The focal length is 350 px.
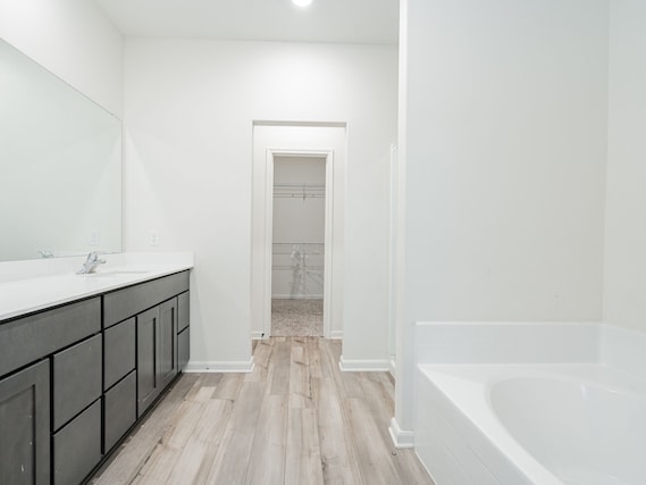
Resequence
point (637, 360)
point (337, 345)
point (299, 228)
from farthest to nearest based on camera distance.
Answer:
point (299, 228), point (337, 345), point (637, 360)

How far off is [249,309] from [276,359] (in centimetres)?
59

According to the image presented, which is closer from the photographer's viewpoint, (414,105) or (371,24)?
(414,105)

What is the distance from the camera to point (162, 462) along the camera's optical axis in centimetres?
160

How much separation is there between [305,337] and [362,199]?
175 centimetres

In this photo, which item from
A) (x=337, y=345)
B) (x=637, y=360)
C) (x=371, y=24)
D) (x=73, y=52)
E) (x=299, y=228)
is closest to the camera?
(x=637, y=360)

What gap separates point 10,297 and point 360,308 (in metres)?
2.21

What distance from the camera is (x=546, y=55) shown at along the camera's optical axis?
182 centimetres

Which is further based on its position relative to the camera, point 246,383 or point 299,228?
point 299,228

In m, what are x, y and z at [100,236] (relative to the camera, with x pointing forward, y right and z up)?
(2.37, -1.57, 0.04)

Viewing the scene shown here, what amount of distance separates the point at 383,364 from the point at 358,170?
1602 mm

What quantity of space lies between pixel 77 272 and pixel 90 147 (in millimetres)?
873

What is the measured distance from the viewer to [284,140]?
378 cm

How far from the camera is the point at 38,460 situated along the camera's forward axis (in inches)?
43.4

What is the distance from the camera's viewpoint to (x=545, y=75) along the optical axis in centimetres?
182

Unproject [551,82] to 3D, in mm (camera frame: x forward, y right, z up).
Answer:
(1819, 1164, 818)

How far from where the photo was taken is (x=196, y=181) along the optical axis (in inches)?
107

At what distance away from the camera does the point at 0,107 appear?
1.57 meters

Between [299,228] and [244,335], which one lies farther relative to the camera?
[299,228]

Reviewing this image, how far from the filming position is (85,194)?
7.30ft

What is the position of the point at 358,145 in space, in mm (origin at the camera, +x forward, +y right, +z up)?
(2853, 285, 792)

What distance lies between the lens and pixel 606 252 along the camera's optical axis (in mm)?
1822

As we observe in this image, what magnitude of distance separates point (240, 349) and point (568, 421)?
83.8 inches
